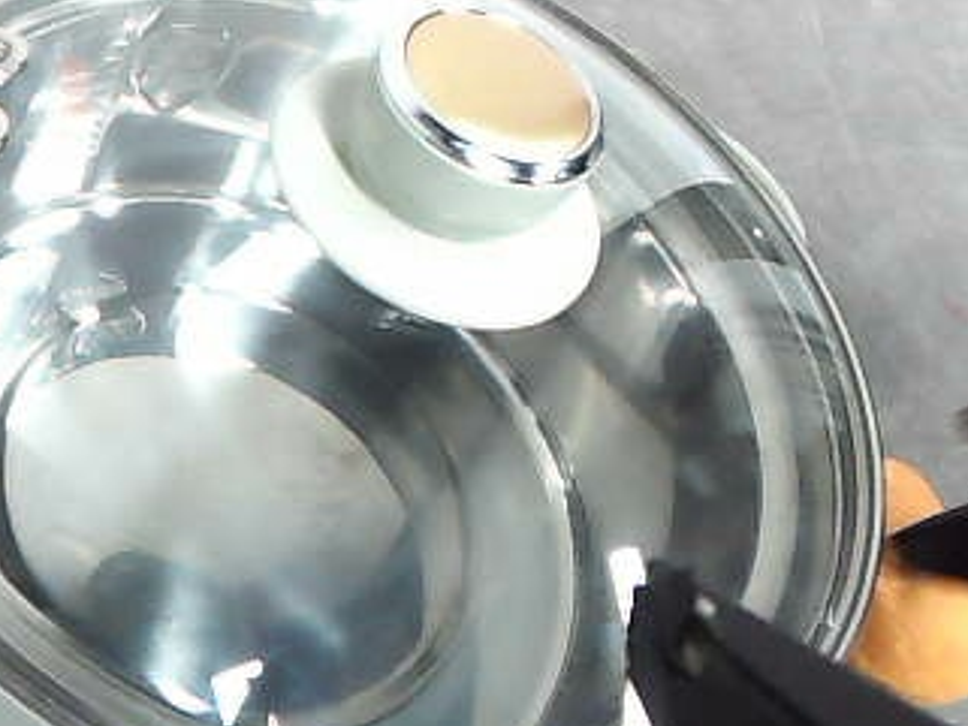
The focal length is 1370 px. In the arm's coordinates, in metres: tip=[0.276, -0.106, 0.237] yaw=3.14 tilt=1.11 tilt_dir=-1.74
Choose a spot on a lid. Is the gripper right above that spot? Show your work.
Lid: pixel (330, 338)
Spot straight below the gripper: below the image
Offset right in the image ≈ 0.071 m
Offset up in the image ≈ 0.204 m
Image right, in the arm's axes = (cos(yaw), sin(yaw)) = (cos(3.14), sin(3.14)) = (-1.000, 0.002)
Image up, in the arm's axes = (-sin(yaw), cos(yaw)) = (-0.002, -1.000)
Move = offset right · image right + offset up · image up = 0.071 · (-1.000, 0.002) + 0.204 · (-0.002, -1.000) = (-0.071, -0.204) m
Target = tip + move = (0.276, -0.106) + (-0.071, -0.204) = (0.205, -0.310) m
Length of the move = √((-0.071)² + (-0.204)²) = 0.216 m
Lined up (within 0.02 m)? 0.216 ≥ 0.02, so no
